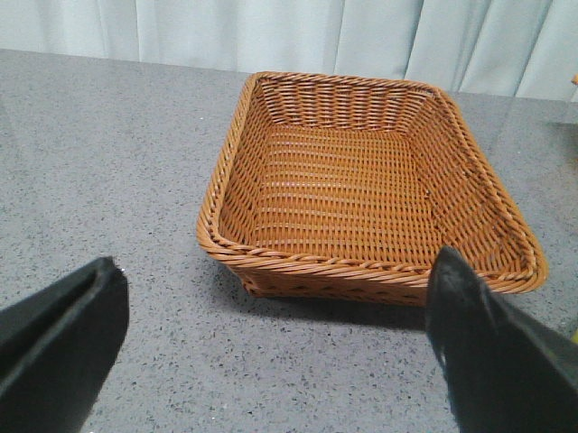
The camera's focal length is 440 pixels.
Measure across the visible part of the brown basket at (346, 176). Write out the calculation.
Physical size ≈ 24.1 cm
Opposite edges: (210, 180), (510, 198)
Size in the image = √((510 − 210)² + (198 − 180)²) = 301 px
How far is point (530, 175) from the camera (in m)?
0.526
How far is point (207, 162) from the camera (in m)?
0.489
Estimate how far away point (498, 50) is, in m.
0.708
